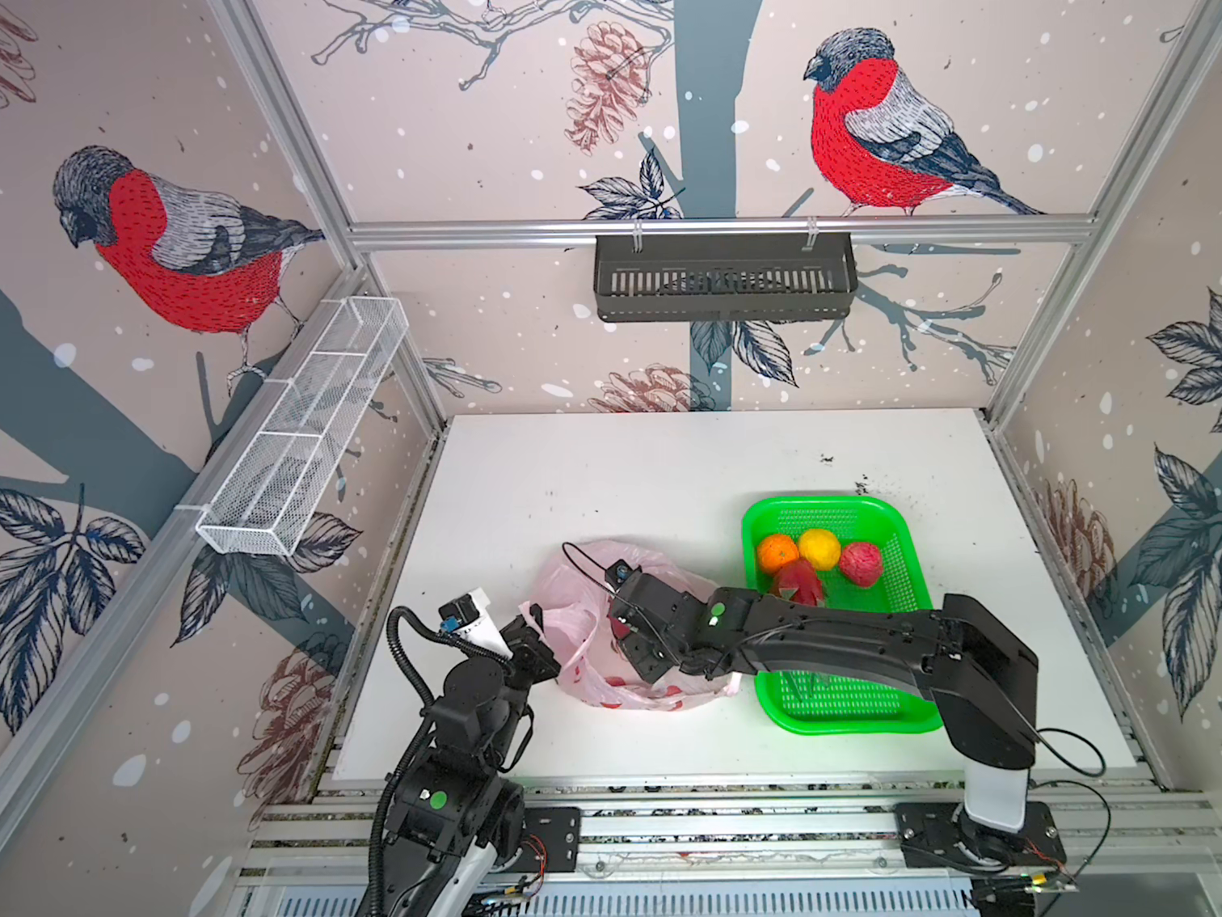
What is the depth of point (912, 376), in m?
1.233
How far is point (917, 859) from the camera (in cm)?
72.3
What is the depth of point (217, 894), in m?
0.703
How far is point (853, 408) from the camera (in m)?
1.290
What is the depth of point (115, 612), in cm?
56.2
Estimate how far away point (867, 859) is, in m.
0.738
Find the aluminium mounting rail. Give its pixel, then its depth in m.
(287, 834), 0.766 m
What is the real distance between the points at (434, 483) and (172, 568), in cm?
55.0
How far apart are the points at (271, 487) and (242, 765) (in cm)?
35.3
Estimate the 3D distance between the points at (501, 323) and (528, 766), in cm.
76.6
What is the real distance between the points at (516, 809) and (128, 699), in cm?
42.1
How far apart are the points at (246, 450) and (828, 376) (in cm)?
99.7
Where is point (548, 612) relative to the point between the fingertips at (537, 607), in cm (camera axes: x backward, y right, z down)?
-0.5, 1.4, 0.8
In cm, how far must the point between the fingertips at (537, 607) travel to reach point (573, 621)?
5.2
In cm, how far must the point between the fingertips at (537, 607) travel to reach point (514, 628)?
7.7
